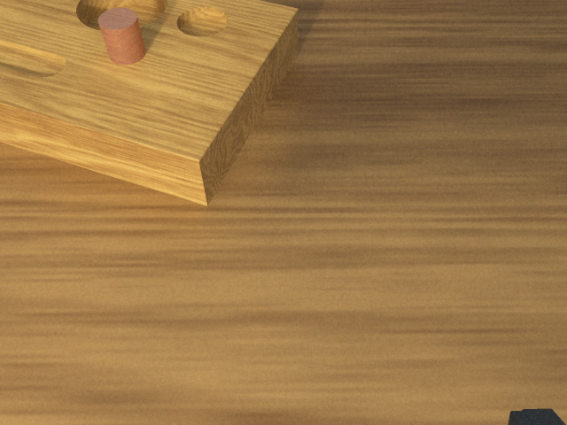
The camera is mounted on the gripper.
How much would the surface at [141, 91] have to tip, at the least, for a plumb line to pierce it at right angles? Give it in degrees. 0
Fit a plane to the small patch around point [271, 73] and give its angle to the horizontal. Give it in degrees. 90
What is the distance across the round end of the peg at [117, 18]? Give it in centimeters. 1.9
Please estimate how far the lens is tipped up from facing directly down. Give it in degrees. 37
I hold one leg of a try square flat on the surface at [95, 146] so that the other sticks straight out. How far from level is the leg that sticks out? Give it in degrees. 0
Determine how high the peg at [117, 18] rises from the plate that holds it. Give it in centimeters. 2.0
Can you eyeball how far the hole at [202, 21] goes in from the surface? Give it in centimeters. 0.7
